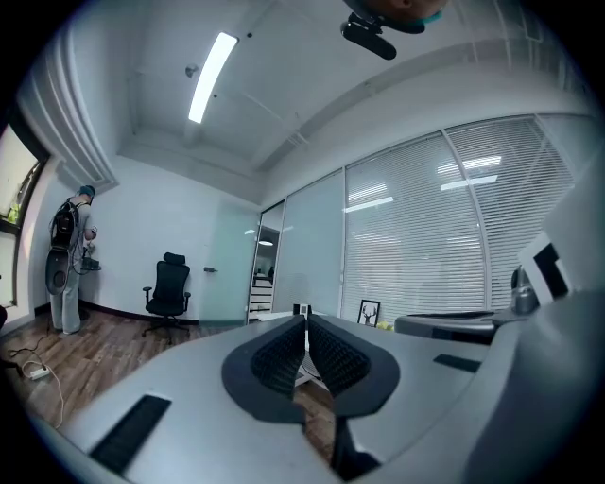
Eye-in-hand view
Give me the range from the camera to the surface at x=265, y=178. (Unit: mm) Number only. 3178
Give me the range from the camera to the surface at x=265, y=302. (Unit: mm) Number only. 3001
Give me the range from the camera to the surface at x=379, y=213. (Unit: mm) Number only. 1147
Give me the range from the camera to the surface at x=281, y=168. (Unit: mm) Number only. 2734
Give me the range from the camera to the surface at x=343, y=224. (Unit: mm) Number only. 1385
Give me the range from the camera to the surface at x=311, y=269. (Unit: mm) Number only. 1580
